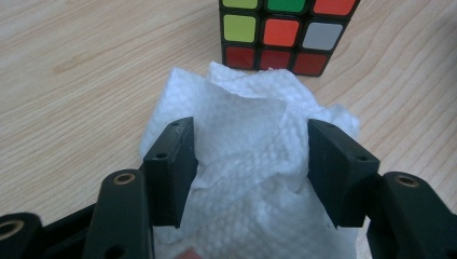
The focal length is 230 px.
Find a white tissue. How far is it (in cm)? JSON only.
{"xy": [255, 217], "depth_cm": 8.2}
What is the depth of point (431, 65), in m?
0.134
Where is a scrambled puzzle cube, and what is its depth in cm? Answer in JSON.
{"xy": [281, 33], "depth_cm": 10.7}
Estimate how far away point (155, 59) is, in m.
0.139
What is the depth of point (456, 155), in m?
0.109
